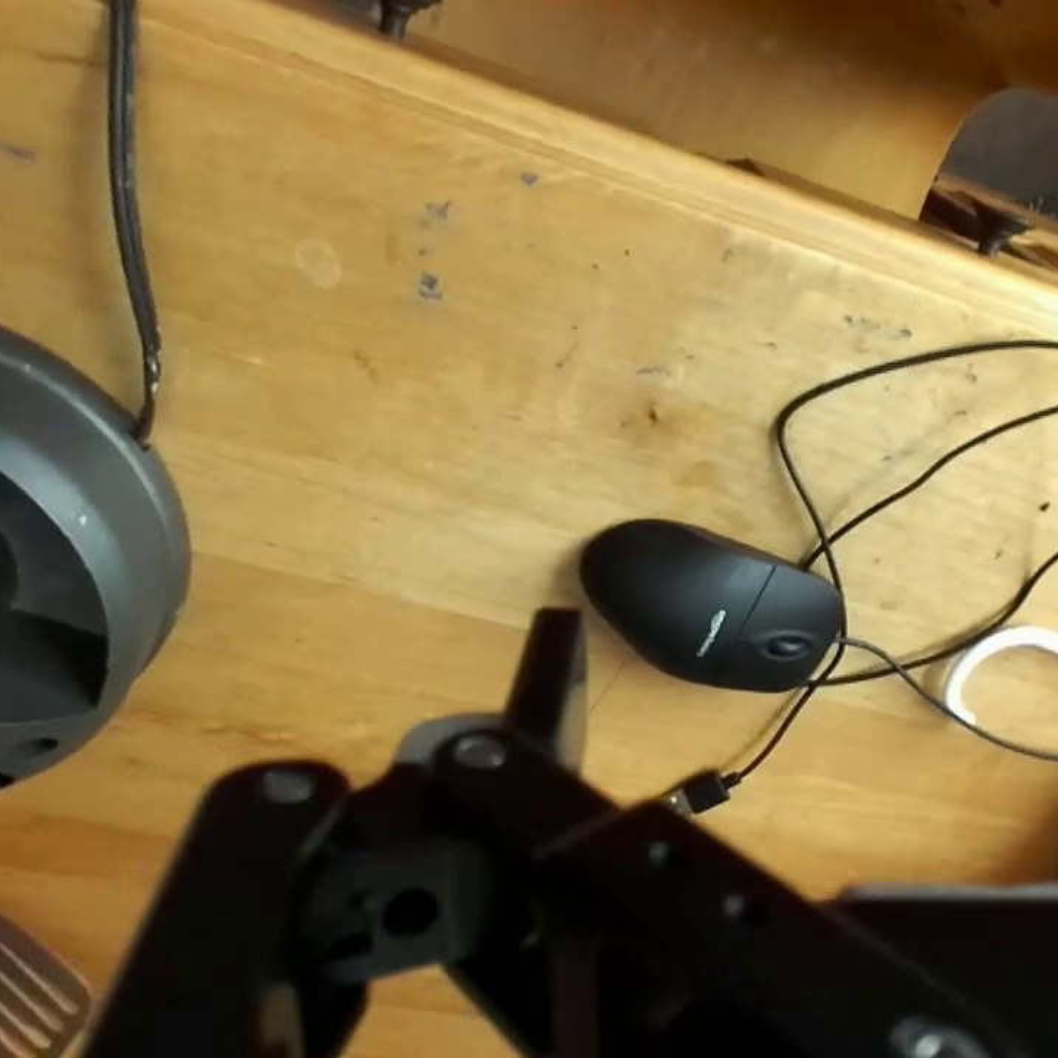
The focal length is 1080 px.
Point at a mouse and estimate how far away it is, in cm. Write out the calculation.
Pixel: (704, 603)
Endpoints: (578, 561), (826, 654)
Apparent size = √((826 - 578)² + (654 - 561)²) = 265 px
Real size ≈ 10.5 cm
Depth = focal length × real size / apparent size = 1080 × 10.5 / 265 = 42.8 cm
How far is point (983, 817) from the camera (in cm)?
52.6
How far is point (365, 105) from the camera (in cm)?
33.5
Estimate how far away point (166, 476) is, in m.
0.38
